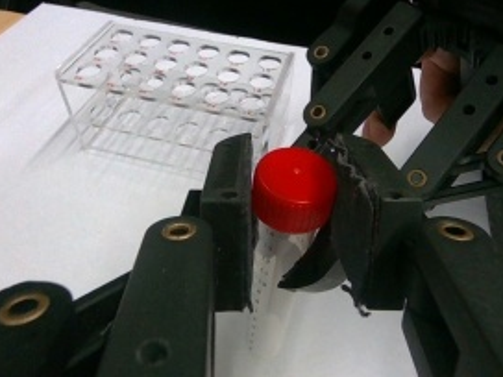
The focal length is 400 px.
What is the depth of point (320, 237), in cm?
11.3
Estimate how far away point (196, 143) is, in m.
0.328
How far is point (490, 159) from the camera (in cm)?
10.3
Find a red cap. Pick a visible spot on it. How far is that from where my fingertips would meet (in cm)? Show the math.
Where the fingertips would meet: at (289, 182), depth ≈ 11.4 cm
Red cap: at (294, 182), depth ≈ 9.8 cm
Forward = object depth − fingertip depth = 9.8 − 11.4 = -1.6 cm
Right of the fingertips ≈ 0.0 cm
Down from the fingertips ≈ -0.1 cm
Straight-line distance = √(forward² + right² + down²) = √((-1.6)² + 0.0² + (-0.1)²) = 1.6 cm
